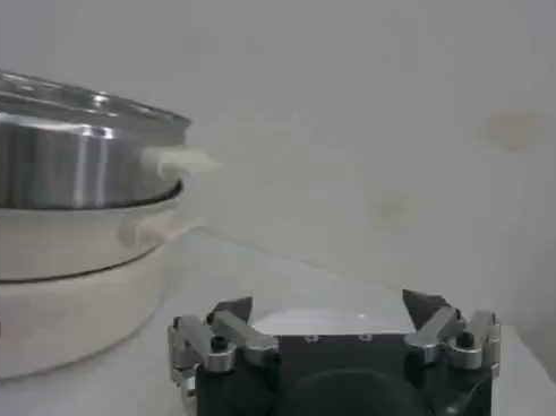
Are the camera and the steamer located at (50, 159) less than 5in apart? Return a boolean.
False

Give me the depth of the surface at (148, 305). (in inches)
15.5in.

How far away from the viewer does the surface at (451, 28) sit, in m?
0.542m.

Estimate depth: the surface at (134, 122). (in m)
0.301m.

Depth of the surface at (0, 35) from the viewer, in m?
0.738m.

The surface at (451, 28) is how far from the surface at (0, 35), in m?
0.806m.

